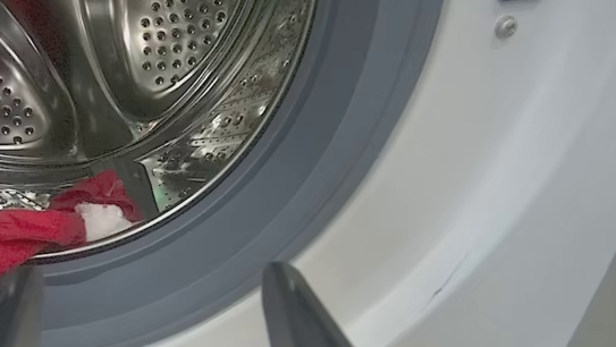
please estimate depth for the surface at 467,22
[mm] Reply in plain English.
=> The depth of the surface at 467,22 is 255 millimeters.
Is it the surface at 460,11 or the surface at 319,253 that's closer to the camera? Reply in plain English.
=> Of the surface at 319,253 and the surface at 460,11, the one nearer the lens is the surface at 460,11.
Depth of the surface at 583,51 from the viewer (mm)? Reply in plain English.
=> Looking through the camera, the surface at 583,51 is about 276 millimeters away.
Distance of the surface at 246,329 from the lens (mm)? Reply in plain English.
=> The distance from the camera to the surface at 246,329 is 298 millimeters.
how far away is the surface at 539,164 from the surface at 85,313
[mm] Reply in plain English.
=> From the surface at 85,313 to the surface at 539,164 it is 230 millimeters.
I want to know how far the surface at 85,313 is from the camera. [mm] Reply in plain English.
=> The distance between the lens and the surface at 85,313 is 263 millimeters.
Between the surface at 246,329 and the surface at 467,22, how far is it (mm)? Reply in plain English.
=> The surface at 246,329 lies at a distance from the surface at 467,22 of about 179 millimeters.
